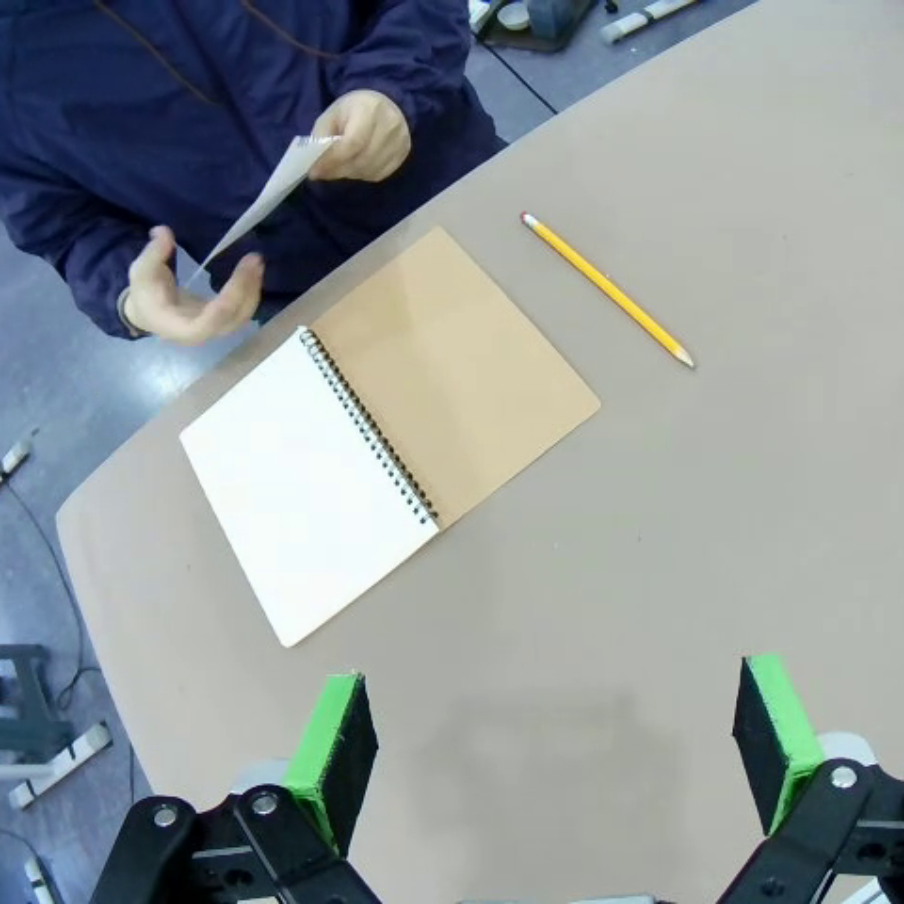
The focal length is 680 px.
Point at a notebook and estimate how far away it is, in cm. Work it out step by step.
Position in the image: (398, 409)
Opposite edges: (228, 540), (521, 313)
Apparent size = sqrt((521 - 228)^2 + (540 - 313)^2) = 371 px
Actual size: about 28.1 cm
Depth = focal length * actual size / apparent size = 680 * 28.1 / 371 = 51.5 cm
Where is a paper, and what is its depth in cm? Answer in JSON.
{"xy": [317, 518], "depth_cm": 48.2}
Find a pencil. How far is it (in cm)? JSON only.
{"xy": [543, 230], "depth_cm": 49.5}
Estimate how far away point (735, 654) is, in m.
0.385
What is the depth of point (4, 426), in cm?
187.2
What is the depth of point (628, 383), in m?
0.451
